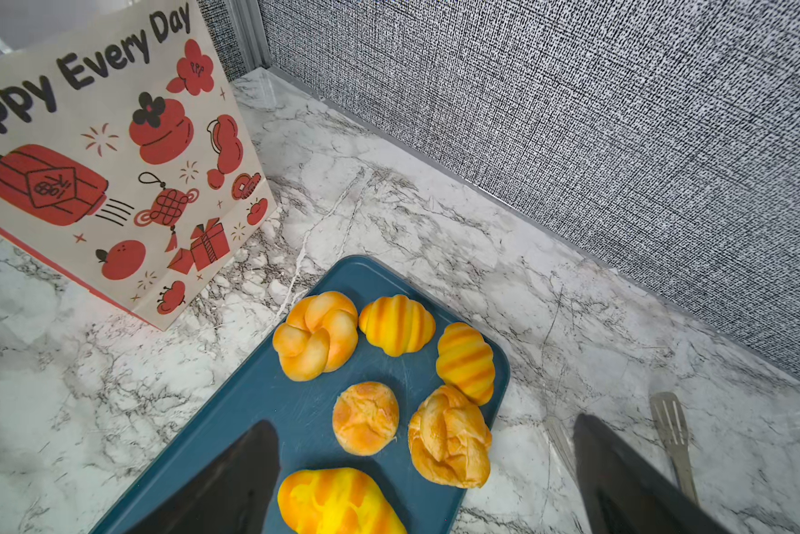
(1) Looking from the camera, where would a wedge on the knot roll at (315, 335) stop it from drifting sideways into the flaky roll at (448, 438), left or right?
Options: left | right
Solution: right
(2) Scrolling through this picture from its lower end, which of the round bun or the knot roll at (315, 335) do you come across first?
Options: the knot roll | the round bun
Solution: the round bun
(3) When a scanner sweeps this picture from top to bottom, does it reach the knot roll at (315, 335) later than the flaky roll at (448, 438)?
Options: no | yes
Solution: no
